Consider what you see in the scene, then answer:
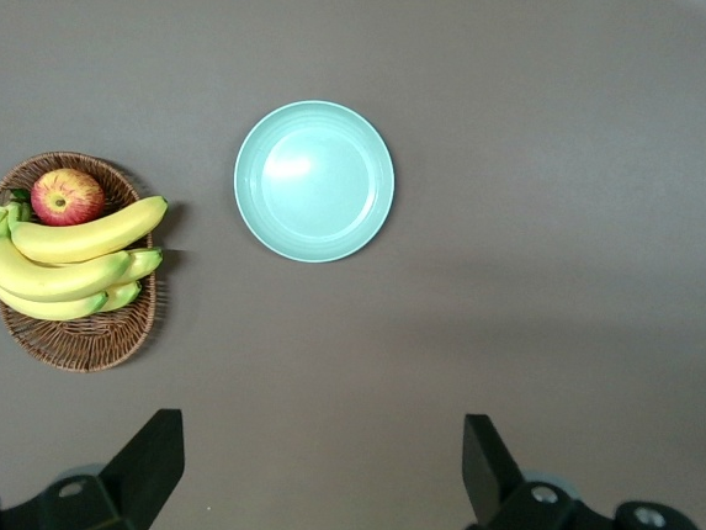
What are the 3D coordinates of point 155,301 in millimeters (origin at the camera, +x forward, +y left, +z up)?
(615, 254, -47)

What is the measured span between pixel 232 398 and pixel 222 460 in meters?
0.093

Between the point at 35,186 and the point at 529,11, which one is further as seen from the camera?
the point at 529,11

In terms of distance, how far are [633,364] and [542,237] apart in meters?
0.221

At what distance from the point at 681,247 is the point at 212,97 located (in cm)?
64.2

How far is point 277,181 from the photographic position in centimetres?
60.9

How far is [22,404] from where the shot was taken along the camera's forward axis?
656 mm

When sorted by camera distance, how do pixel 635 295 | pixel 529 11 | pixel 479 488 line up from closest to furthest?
1. pixel 479 488
2. pixel 529 11
3. pixel 635 295

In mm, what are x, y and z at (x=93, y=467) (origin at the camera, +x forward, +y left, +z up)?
(670, 366, -286)

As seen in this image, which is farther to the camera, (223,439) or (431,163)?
(223,439)

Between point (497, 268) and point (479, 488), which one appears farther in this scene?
point (497, 268)

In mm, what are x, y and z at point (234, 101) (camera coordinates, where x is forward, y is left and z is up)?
(599, 149, 206)

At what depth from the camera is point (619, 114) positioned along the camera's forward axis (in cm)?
60.2

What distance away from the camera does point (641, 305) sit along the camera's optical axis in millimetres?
639

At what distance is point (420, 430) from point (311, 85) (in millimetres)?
483

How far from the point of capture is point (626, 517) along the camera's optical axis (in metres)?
0.097

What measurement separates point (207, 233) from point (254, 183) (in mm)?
93

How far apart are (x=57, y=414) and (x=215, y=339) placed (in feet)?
0.816

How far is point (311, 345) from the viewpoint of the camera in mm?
646

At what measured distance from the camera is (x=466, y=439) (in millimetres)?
150

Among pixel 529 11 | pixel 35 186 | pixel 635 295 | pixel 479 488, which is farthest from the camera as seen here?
pixel 635 295

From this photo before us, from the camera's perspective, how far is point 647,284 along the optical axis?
63.5 centimetres

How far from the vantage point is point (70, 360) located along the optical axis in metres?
0.620
